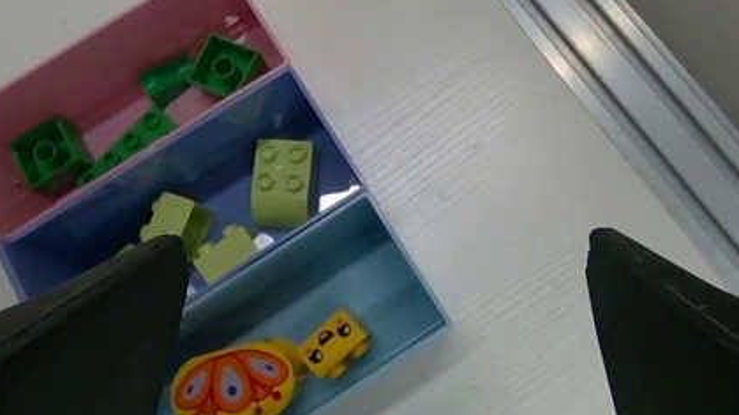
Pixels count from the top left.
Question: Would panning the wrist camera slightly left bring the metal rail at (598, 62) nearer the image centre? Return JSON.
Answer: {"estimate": "no"}

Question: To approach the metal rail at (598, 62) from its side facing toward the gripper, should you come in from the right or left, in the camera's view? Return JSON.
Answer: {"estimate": "left"}

